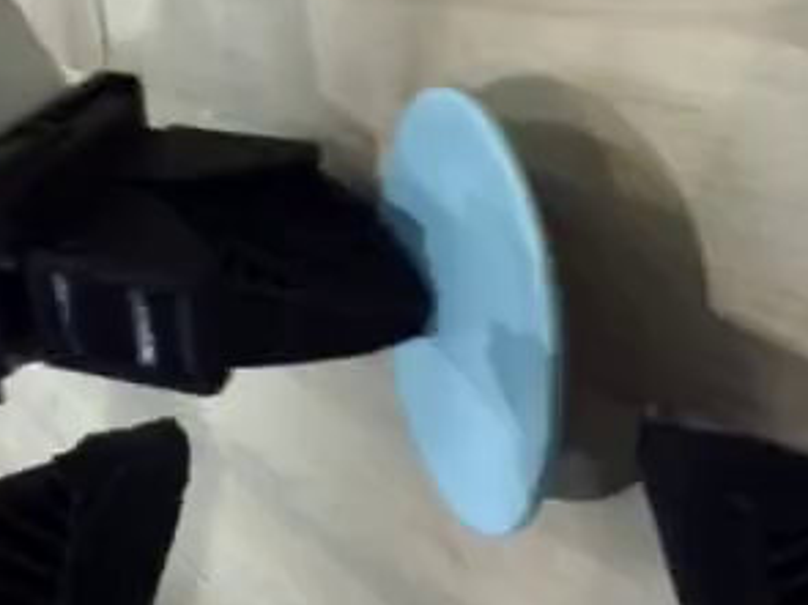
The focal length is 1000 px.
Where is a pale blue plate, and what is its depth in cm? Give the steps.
Pixel: (477, 370)
Opposite edges: (457, 91), (492, 531)
Span in the image = √((492 − 457)² + (531 − 91)²) = 441 px
True span ≈ 11.1 cm
Distance = focal length × true span ÷ span in the image = 1000 × 11.1 ÷ 441 = 25.2 cm
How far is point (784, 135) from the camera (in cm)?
20.2
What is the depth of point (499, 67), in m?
0.26
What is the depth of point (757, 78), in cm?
20.4
